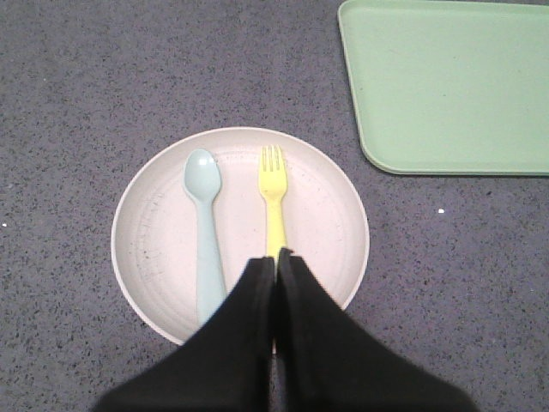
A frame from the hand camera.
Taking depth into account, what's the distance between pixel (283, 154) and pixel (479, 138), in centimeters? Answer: About 20.2 cm.
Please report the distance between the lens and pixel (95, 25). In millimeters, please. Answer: About 485 mm.
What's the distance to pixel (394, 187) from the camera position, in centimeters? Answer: About 39.2 cm.
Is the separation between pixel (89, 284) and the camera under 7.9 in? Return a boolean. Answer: False
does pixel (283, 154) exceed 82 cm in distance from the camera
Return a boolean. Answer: False
